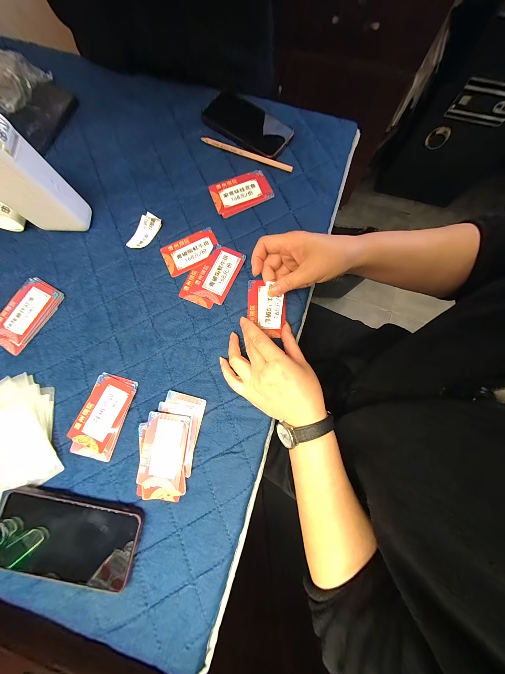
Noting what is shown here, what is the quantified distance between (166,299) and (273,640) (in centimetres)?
51.6

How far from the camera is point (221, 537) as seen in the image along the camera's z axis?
252 mm

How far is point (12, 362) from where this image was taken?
29.6 centimetres

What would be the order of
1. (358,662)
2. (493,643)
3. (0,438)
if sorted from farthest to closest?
1. (0,438)
2. (358,662)
3. (493,643)

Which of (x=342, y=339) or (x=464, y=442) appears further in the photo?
(x=342, y=339)

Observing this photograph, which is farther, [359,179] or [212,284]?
[359,179]

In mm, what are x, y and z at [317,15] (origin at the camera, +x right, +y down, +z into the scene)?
(182, -898, 593)

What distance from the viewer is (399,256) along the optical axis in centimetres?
26.3

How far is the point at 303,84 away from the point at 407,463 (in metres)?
1.202

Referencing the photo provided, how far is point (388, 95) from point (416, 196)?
2.273 feet

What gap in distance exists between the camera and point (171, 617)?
0.235m

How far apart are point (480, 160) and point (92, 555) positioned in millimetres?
2038

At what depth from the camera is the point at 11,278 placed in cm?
32.2

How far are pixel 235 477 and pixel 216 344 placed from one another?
0.557ft

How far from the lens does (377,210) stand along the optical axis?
1.279m

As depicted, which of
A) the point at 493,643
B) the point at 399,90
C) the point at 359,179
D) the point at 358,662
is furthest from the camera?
the point at 359,179

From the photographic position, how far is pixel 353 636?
17.9cm

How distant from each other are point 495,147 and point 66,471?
181.5 centimetres

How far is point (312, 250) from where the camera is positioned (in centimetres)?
24.3

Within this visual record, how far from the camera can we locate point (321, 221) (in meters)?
0.331

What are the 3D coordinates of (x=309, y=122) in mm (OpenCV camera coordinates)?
(99, -377, 373)

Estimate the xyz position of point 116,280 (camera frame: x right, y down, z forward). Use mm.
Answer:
(-206, -85, 320)

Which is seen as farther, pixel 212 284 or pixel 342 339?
pixel 342 339
